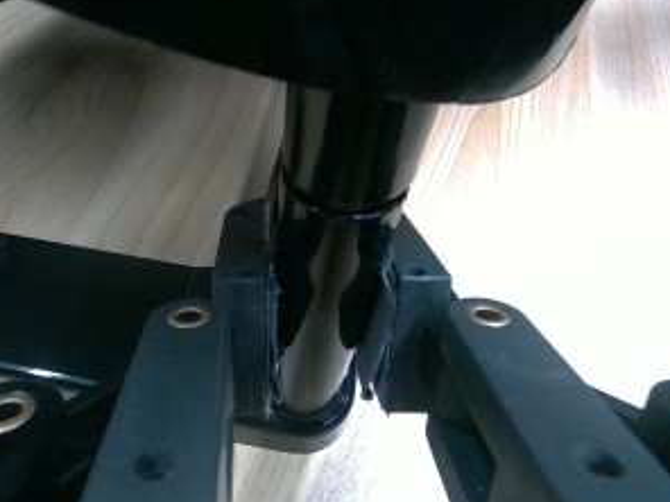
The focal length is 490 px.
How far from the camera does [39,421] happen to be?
0.054m

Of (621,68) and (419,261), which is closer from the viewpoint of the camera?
(419,261)

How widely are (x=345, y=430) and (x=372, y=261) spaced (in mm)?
56

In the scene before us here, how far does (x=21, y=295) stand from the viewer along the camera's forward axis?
0.350 ft

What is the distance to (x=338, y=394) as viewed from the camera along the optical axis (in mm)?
108

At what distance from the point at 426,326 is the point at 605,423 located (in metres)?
0.032

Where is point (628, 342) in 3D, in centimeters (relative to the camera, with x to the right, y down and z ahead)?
(8.2, 2.6, 14.8)

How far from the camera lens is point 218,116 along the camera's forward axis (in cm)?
18.7

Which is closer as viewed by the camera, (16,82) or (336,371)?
(336,371)

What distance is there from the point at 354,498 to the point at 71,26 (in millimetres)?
227

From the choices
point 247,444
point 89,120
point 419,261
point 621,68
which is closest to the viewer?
point 419,261

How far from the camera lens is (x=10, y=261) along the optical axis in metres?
0.114

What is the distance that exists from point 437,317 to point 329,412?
42 mm

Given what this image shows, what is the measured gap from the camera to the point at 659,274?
16.6 centimetres

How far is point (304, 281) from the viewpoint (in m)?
0.081

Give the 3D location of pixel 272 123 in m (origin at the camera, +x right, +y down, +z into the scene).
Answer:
(-0.024, -0.049, 0.188)

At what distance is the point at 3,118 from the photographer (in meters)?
0.170

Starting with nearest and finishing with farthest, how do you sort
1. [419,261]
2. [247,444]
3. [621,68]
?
[419,261] → [247,444] → [621,68]

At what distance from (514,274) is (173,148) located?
122 millimetres

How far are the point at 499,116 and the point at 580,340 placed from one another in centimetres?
10.1

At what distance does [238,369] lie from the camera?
0.275 ft

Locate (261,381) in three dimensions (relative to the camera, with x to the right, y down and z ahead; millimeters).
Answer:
(-13, 23, 86)
